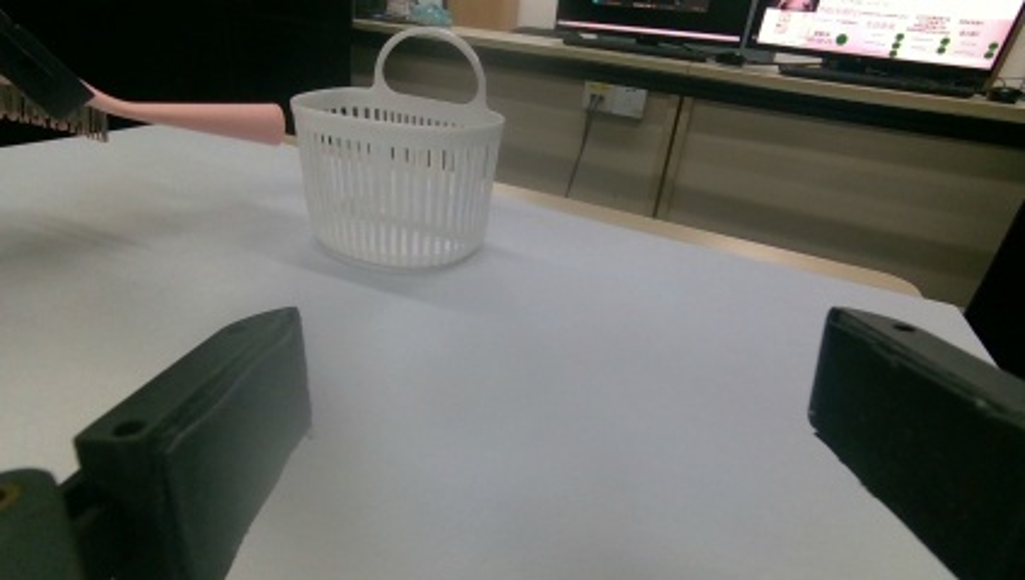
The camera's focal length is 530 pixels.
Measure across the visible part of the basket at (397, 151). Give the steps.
Physical size ≈ 12.7 cm
Opposite edges: (303, 166), (499, 136)
Apparent size = √((499 − 303)² + (166 − 136)²) = 198 px
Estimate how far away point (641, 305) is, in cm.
32.7
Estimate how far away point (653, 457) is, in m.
0.216
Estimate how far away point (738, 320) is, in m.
0.321
